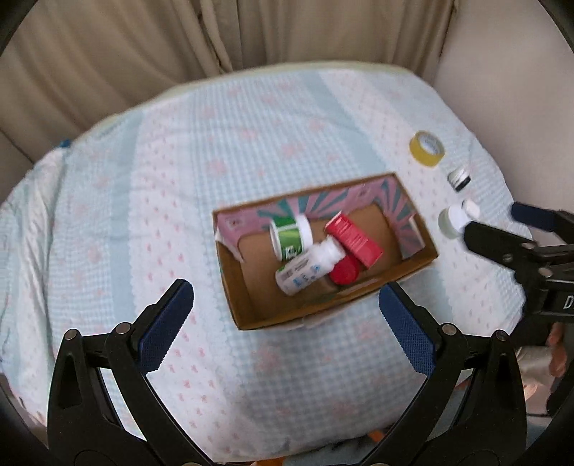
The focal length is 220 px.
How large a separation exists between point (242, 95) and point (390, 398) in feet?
2.52

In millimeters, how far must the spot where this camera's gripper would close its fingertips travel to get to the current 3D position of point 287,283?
179

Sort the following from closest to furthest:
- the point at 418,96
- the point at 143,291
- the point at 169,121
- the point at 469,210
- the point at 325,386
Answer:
the point at 325,386, the point at 143,291, the point at 469,210, the point at 169,121, the point at 418,96

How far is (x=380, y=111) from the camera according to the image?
526mm

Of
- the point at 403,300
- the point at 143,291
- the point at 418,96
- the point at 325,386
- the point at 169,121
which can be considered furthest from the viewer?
the point at 418,96

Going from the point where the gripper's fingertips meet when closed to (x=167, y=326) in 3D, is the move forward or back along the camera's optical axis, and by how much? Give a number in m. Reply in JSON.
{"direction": "back", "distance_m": 0.053}

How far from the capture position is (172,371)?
0.26 m

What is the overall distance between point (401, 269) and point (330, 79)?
0.60 meters

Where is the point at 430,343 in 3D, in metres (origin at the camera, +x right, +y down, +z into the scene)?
(0.052, 0.044, 0.058)

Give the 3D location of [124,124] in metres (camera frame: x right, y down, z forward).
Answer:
(-0.515, -0.312, 0.504)

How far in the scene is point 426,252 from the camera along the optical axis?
0.30m

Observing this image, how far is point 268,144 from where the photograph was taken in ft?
1.51

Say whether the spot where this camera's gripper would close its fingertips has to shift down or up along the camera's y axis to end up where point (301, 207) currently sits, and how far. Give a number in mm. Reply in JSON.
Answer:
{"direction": "up", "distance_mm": 59}

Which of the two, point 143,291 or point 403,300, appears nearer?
point 403,300

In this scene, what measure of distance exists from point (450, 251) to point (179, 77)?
936mm

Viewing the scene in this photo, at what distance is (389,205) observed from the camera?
0.37m

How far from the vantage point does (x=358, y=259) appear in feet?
1.11

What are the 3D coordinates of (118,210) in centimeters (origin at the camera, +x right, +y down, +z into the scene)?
(-36.9, -2.6, 38.0)

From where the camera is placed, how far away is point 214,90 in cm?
55.4

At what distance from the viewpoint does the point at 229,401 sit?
24.8cm

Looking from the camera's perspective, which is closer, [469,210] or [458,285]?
[458,285]

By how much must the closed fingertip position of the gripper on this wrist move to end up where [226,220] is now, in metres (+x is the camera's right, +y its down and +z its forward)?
(-0.086, -0.038, 0.175)

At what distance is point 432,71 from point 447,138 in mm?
479

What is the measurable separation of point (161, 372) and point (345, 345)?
0.31m

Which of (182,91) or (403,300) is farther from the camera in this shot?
(182,91)

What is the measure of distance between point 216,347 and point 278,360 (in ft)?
0.32

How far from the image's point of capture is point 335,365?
27.9 centimetres
